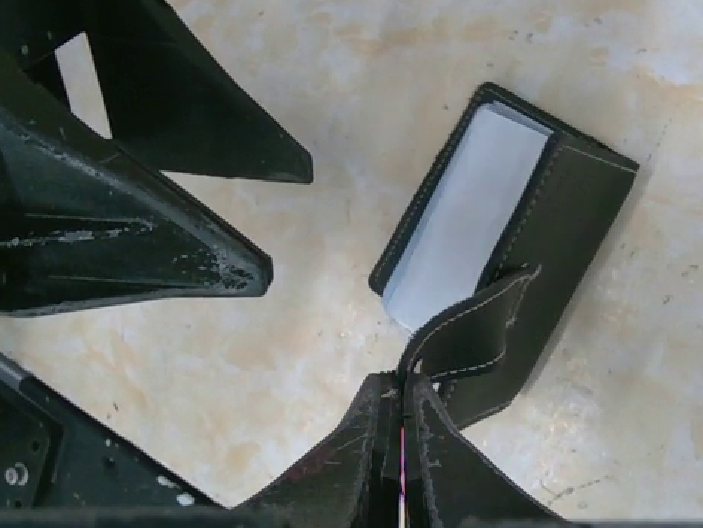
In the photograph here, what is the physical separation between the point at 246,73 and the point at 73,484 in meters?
0.259

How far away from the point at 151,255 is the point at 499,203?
0.125m

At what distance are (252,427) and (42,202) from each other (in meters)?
0.182

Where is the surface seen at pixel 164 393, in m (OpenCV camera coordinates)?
(-0.102, 0.071, 0.364)

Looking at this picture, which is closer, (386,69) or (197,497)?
(386,69)

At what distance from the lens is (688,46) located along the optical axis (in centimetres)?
23.7

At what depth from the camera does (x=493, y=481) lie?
8.2 cm

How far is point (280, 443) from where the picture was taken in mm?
323

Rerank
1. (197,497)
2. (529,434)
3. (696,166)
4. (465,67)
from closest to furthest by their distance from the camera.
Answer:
(696,166) → (529,434) → (465,67) → (197,497)

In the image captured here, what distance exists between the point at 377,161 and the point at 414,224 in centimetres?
4.5

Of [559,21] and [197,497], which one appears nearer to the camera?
[559,21]

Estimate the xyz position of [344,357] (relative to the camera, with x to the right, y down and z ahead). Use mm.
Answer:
(-2, 44, 307)

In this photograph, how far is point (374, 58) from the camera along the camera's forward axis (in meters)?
0.305

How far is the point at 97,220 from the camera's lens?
0.612ft

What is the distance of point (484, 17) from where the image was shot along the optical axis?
27.9 centimetres

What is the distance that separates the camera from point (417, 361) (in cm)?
15.0

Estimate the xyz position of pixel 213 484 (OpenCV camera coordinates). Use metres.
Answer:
(-0.072, 0.116, 0.344)

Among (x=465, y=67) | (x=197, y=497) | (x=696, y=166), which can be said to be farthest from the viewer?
(x=197, y=497)

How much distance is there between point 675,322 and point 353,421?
0.177 meters

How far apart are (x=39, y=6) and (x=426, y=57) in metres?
0.153

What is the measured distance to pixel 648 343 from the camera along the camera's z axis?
0.784 ft

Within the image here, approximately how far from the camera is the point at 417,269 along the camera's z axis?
266mm

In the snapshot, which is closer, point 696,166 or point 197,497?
point 696,166
